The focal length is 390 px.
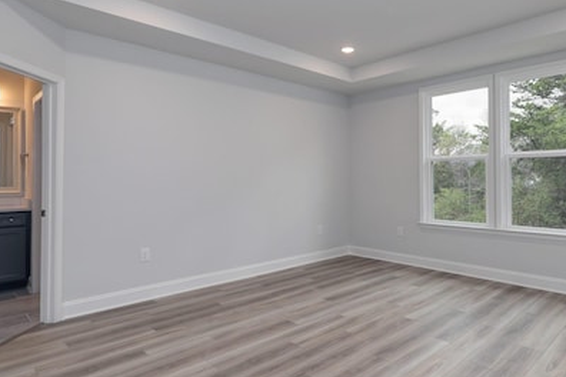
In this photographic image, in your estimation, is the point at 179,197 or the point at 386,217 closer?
the point at 179,197

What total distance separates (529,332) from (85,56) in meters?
4.45

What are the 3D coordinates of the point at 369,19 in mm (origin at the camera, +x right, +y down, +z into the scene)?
(841, -1627, 3548)

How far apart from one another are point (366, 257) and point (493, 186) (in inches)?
86.1

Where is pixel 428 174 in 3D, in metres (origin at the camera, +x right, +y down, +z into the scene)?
(1.99, -0.19, 5.00)

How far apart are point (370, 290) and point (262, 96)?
2718mm

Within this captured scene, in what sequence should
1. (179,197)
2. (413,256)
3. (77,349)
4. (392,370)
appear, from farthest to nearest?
(413,256)
(179,197)
(77,349)
(392,370)

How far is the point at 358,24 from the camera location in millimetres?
3691

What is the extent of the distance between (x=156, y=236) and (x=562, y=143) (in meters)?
4.32

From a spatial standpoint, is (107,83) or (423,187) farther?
(423,187)

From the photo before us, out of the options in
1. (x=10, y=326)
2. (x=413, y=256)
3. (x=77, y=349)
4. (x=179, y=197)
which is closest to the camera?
(x=77, y=349)

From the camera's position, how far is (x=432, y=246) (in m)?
4.90

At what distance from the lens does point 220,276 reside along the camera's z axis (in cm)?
459

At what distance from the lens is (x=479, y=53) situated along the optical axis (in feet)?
12.5

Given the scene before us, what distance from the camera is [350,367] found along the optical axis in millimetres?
2479

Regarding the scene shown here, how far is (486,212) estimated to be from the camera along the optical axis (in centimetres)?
433

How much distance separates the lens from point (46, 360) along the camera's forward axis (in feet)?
9.40

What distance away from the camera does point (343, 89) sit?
5561mm

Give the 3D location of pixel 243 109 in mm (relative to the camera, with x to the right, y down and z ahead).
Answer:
(-444, -980, 4809)

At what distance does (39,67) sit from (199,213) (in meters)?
1.94

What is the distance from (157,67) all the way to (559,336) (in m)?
4.36

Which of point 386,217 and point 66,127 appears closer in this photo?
point 66,127

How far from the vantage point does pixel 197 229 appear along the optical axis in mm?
4437
